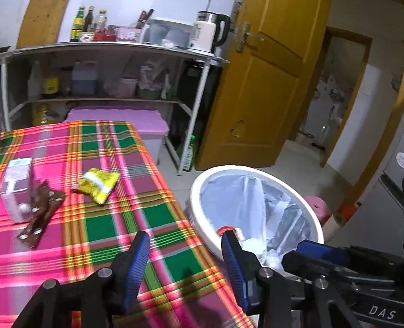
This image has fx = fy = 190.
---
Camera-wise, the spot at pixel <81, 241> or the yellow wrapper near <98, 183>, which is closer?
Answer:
The spot at pixel <81, 241> is nearer the lens.
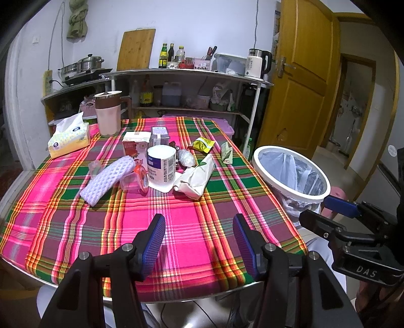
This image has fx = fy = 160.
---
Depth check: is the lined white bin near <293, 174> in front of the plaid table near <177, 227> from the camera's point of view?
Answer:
No
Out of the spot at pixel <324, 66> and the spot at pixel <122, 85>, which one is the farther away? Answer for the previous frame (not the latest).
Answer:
I'd go with the spot at pixel <324, 66>.
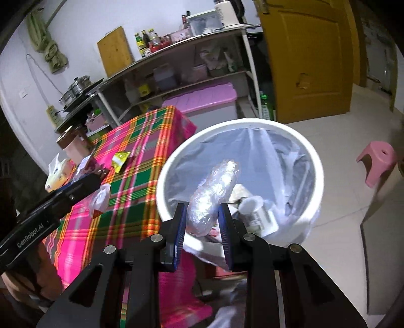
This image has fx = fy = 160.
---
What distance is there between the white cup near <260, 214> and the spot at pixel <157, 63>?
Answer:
About 1.299 m, straight-line.
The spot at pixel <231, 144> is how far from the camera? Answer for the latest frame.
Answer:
Maybe 0.304 m.
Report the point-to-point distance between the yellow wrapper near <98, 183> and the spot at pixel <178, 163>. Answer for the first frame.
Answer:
It's about 1.020 m.
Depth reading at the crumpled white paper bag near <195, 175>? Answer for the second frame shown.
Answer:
Close to 0.240 m.
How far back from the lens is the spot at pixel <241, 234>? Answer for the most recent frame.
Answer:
That's 0.083 m.
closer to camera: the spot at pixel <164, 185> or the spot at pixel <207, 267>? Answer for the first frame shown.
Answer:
The spot at pixel <207, 267> is closest.
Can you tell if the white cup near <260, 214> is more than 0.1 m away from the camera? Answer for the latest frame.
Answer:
Yes
